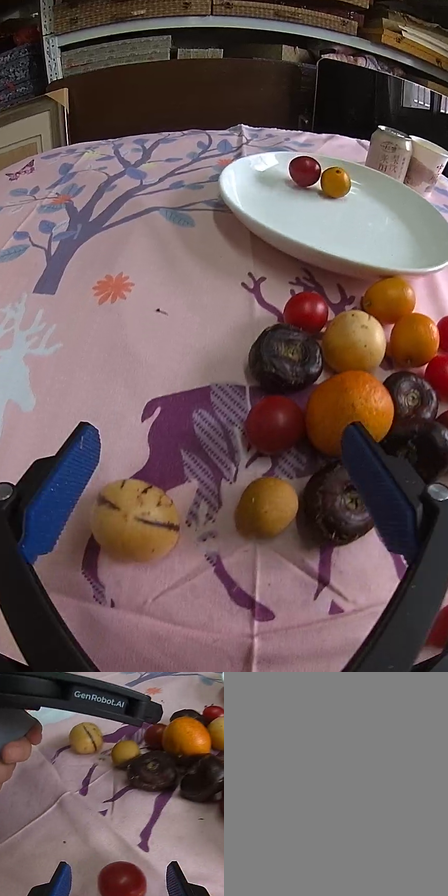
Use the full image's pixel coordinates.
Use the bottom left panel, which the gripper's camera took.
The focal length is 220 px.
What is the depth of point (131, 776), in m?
0.187
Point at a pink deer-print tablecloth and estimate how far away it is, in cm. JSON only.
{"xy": [82, 825], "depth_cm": 18.1}
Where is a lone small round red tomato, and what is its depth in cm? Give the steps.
Pixel: (122, 885)
Edges: (97, 886), (146, 886)
Apparent span = 146 − 97 = 49 px
Actual span ≈ 2.9 cm
Depth = focal length × actual span ÷ apparent span = 220 × 2.9 ÷ 49 = 13.0 cm
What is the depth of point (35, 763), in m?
0.256
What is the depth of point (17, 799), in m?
0.219
